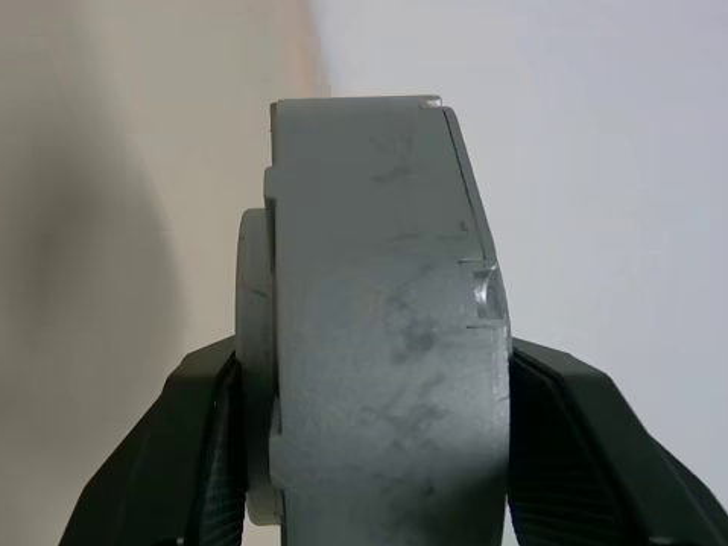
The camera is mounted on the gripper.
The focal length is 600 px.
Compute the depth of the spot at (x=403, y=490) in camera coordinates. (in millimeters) Somewhere near 73 millimeters.
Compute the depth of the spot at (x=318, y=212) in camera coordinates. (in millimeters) Somewhere near 82 millimeters.
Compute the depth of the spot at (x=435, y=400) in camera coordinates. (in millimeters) Somewhere near 72 millimeters.
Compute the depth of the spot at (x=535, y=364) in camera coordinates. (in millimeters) Somewhere near 81 millimeters.
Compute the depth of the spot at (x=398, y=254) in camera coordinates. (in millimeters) Somewhere near 79 millimeters.
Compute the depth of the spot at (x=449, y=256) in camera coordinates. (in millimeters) Somewhere near 80 millimeters.
